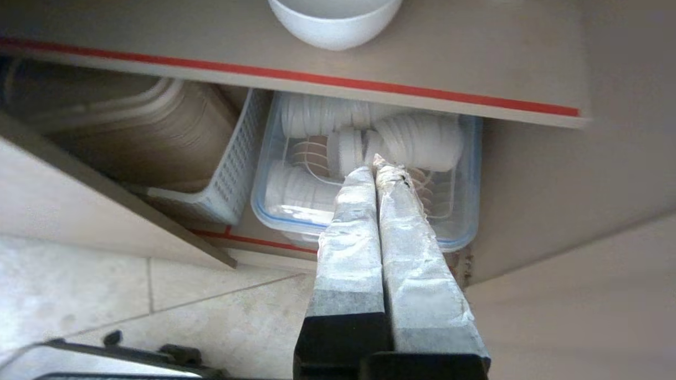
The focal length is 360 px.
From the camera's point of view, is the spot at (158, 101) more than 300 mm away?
yes

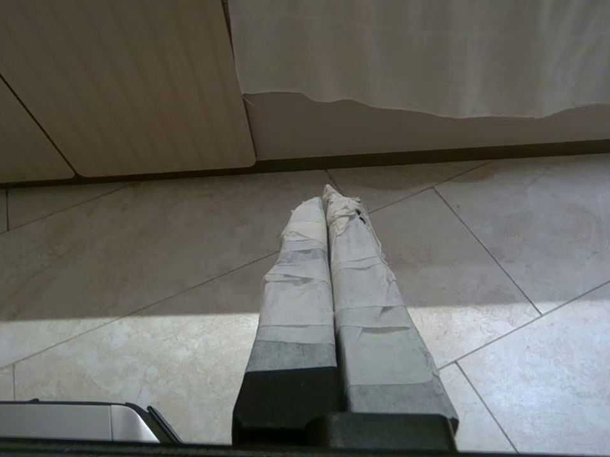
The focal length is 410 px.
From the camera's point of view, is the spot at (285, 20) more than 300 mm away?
yes

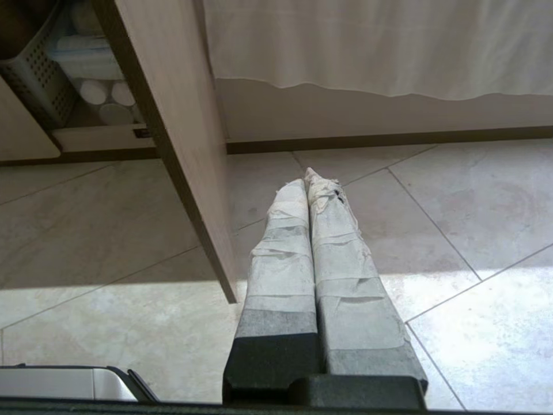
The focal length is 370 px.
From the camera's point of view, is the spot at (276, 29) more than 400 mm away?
yes

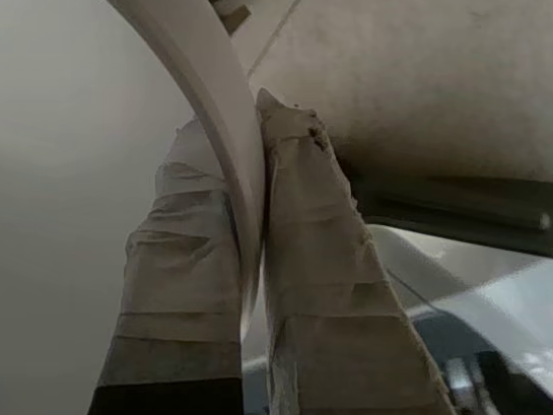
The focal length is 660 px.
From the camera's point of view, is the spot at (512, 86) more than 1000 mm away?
no

